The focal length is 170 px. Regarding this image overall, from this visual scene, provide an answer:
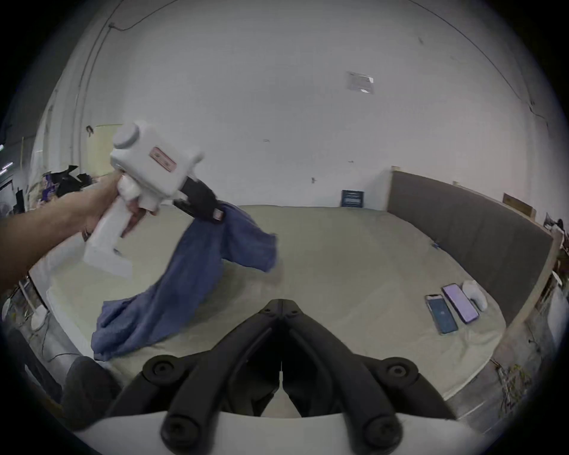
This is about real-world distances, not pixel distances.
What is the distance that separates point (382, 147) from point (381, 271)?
0.99 meters

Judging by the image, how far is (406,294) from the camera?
14.86 inches

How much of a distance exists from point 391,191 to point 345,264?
85.1 cm

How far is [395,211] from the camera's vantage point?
3.191 feet

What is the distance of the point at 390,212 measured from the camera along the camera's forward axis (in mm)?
1036

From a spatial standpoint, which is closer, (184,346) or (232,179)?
(184,346)

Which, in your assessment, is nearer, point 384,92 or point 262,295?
point 262,295

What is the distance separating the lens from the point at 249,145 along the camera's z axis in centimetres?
108.8

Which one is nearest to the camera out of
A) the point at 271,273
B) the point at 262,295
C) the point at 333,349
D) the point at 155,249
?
the point at 333,349

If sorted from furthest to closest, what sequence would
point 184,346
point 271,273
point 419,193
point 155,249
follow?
1. point 419,193
2. point 155,249
3. point 271,273
4. point 184,346

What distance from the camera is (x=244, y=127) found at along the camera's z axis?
1039mm

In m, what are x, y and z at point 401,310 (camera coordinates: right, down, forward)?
(0.299, 0.213, 0.334)

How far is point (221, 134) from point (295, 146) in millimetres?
548

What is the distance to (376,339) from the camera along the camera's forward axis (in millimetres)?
277

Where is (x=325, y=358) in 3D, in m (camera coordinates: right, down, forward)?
(0.016, 0.052, 0.052)

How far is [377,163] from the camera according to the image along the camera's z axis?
107.0 centimetres

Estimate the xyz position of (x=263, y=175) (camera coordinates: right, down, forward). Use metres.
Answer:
(-0.148, -0.366, 1.163)

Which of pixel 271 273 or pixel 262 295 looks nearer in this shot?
pixel 262 295

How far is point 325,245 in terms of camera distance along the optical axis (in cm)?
65.8

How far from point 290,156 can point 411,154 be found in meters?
0.96

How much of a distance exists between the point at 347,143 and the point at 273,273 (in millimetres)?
1023

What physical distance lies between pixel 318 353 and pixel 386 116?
1.43 meters

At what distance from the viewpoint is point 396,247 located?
596mm
